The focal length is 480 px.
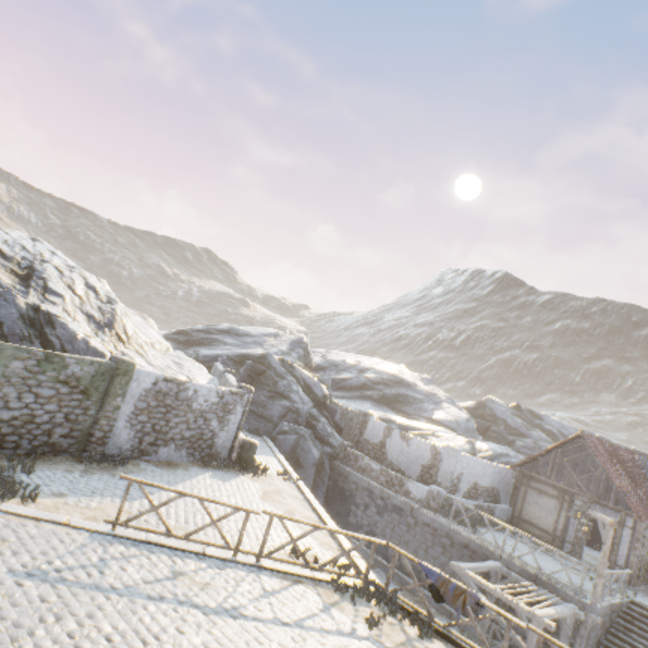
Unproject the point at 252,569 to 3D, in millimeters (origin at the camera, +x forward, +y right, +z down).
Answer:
(11694, -1729, 5753)

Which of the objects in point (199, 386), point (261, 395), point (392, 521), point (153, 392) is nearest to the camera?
point (153, 392)

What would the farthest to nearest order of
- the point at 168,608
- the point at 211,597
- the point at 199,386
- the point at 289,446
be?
the point at 289,446 → the point at 199,386 → the point at 211,597 → the point at 168,608

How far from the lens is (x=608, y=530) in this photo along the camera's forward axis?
18542mm

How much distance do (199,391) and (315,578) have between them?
817cm

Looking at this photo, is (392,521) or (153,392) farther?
(392,521)

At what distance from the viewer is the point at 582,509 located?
23.5 meters

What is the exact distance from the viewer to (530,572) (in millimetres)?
19901

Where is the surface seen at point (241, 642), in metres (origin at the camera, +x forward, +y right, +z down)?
(8.84, -1.48, 5.60)

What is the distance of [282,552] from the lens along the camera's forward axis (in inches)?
520

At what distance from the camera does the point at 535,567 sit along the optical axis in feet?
65.2

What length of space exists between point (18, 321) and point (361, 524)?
19.0 meters

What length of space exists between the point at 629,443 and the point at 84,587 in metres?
89.4

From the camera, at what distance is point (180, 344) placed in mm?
38004

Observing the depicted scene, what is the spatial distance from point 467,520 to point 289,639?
14847 millimetres

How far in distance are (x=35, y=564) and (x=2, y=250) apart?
56.6 ft

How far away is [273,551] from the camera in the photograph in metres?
12.1

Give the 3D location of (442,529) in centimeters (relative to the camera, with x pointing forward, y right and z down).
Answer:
(2283, 531, 925)

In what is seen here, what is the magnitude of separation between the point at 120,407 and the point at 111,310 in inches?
388

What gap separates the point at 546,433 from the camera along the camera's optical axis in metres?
44.8

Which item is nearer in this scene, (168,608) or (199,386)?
(168,608)

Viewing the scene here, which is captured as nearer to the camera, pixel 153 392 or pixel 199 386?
pixel 153 392

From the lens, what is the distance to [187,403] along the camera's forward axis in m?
17.7
